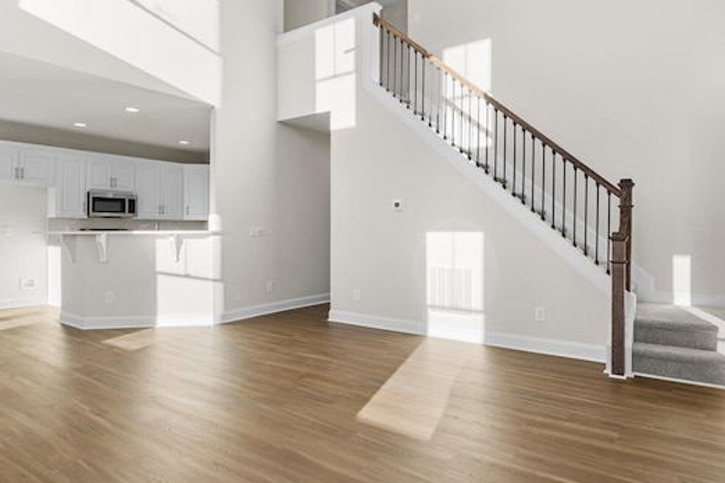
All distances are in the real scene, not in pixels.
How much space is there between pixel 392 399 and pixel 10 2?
4.68 m

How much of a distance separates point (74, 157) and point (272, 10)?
3.96m

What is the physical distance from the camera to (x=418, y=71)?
6.82m

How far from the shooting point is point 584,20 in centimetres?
533

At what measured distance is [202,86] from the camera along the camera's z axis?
5.74 m

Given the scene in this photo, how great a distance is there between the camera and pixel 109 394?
3328 millimetres

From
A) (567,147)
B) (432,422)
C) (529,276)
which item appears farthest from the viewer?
(567,147)

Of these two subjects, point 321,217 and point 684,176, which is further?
point 321,217

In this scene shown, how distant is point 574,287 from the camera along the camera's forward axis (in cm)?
424

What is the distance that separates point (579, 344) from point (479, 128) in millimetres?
3075

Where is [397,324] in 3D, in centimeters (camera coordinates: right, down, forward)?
(42, 99, 547)

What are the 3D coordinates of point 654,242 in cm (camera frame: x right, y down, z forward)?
(315, 1, 488)

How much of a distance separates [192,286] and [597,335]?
15.3 feet

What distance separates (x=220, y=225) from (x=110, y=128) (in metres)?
2.91

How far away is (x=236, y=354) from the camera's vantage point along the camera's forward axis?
4.43 m

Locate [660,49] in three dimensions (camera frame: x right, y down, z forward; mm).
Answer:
(3222, -2079, 4883)

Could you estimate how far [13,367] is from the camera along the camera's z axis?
4.02m

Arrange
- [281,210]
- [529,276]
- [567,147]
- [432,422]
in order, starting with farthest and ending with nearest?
[281,210]
[567,147]
[529,276]
[432,422]

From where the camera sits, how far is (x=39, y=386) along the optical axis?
138 inches

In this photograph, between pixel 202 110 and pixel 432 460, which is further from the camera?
pixel 202 110

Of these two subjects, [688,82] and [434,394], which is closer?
[434,394]

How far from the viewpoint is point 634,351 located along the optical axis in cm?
374

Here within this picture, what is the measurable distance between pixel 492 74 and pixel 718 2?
2.39m
